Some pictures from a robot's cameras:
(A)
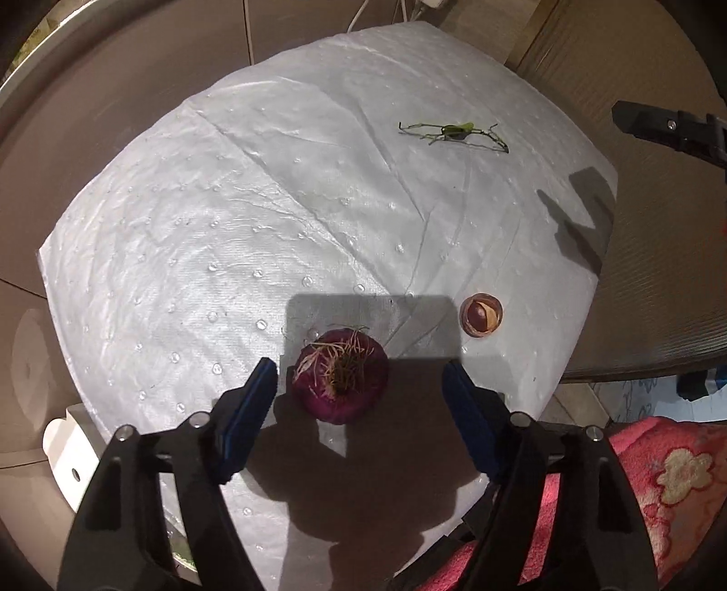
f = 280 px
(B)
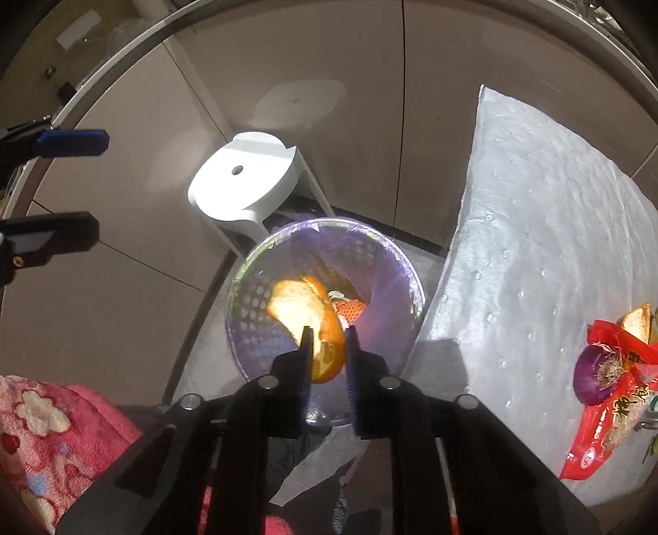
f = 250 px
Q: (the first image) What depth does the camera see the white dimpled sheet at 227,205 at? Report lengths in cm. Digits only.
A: 15.3
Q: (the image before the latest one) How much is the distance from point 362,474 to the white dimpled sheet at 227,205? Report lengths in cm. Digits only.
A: 17.3
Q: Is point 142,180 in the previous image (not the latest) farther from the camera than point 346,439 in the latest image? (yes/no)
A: no
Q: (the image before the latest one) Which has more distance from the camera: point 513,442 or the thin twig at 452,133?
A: thin twig at 452,133
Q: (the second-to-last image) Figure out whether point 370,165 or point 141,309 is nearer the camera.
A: point 141,309
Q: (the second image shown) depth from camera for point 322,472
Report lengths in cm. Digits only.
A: 69.6
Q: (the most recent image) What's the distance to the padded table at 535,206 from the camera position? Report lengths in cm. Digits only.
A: 14.3
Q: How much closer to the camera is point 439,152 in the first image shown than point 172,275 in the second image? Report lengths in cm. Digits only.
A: 51.8
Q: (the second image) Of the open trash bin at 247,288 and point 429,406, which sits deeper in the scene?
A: open trash bin at 247,288
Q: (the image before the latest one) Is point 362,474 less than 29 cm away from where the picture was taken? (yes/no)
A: yes
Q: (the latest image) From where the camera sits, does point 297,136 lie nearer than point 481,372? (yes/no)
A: no
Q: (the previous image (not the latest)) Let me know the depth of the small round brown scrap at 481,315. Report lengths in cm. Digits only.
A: 14.5
